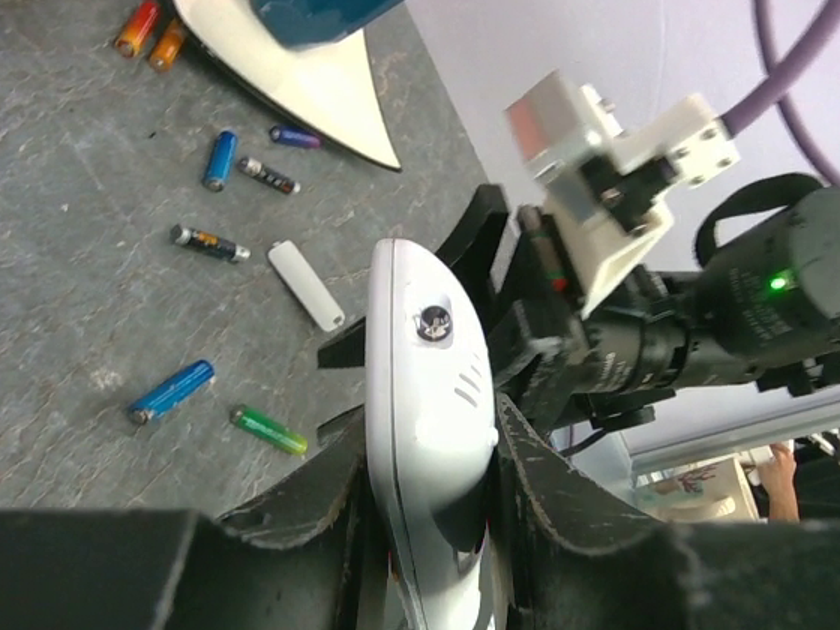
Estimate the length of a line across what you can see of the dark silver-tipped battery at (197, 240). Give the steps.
Actual size ≈ 4.3 cm
Edges: (170, 231), (248, 257)
Apparent size = sqrt((248 - 170)^2 + (257 - 231)^2) = 82 px
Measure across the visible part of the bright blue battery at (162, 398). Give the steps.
Actual size ≈ 4.2 cm
Edges: (132, 419), (210, 366)
Apparent size = sqrt((210 - 132)^2 + (419 - 366)^2) = 94 px
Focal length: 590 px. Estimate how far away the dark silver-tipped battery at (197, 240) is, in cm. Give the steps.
Depth = focal length * actual size / apparent size = 590 * 4.3 / 82 = 30.9 cm
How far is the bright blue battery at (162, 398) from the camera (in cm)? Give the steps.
Depth = focal length * actual size / apparent size = 590 * 4.2 / 94 = 26.4 cm
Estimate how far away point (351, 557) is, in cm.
7.7
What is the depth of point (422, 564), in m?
0.094
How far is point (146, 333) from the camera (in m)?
0.260
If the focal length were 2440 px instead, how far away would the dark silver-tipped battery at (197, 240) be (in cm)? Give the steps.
Depth = focal length * actual size / apparent size = 2440 * 4.3 / 82 = 128.0 cm
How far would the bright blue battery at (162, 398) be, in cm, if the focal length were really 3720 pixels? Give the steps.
Depth = focal length * actual size / apparent size = 3720 * 4.2 / 94 = 166.2 cm
